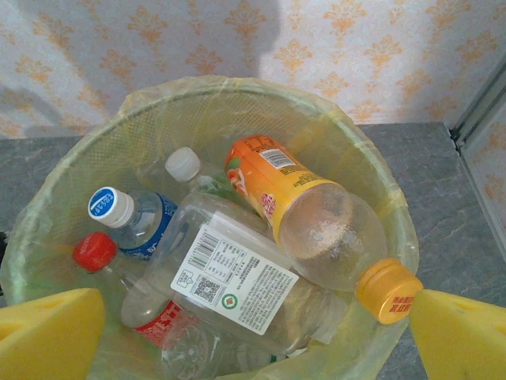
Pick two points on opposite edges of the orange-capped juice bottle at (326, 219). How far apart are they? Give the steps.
Physical size ≈ 6.1 cm
Opposite edges: (294, 267), (346, 191)
Size in pixels = √((346 − 294)² + (267 − 191)²) = 92 px
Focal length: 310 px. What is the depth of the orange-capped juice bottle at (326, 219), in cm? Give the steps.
Depth = focal length × physical size ÷ size in pixels = 310 × 6.1 ÷ 92 = 20.6 cm
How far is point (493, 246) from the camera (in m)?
0.473
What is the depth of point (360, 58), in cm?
49.3
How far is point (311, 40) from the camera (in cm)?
46.8
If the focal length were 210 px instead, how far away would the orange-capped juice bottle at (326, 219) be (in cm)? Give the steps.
Depth = focal length × physical size ÷ size in pixels = 210 × 6.1 ÷ 92 = 13.9 cm
